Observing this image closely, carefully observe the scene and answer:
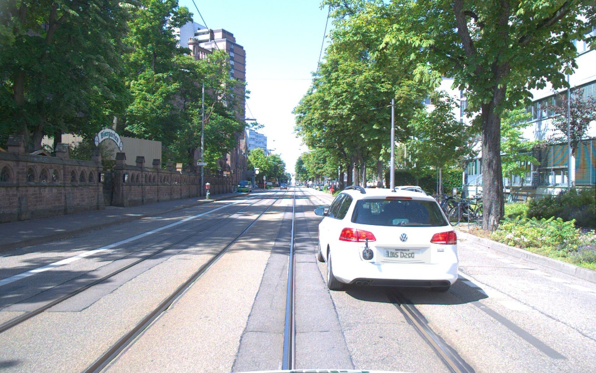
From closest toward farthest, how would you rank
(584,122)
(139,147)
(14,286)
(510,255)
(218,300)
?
(218,300)
(14,286)
(510,255)
(584,122)
(139,147)

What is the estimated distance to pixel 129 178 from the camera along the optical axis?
1132 inches

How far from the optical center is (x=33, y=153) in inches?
847

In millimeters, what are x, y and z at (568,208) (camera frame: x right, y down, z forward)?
(10226, 923, 19304)

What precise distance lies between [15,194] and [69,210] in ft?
12.5

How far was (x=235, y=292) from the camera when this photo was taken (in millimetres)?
7129

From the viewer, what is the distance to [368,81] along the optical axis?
112 feet

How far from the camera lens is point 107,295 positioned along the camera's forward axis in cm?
686

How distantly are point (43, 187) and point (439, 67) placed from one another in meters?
15.1

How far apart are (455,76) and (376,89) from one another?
20763 millimetres

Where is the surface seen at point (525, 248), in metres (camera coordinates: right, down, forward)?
(5.31, 1.48, 11.95)

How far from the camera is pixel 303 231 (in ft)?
52.6

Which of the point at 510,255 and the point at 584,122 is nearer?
the point at 510,255

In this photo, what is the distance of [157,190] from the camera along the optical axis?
34.9 m

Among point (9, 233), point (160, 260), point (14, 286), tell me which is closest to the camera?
point (14, 286)

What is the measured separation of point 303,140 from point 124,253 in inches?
1992

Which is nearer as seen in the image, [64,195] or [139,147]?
[64,195]

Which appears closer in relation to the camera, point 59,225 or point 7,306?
point 7,306

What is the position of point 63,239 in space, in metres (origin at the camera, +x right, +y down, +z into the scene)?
(-7.10, 1.57, 14.84)

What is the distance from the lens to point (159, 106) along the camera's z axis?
4273cm

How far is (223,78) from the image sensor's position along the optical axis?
191 ft

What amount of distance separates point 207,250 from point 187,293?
4.52 meters

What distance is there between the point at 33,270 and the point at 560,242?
11.5m
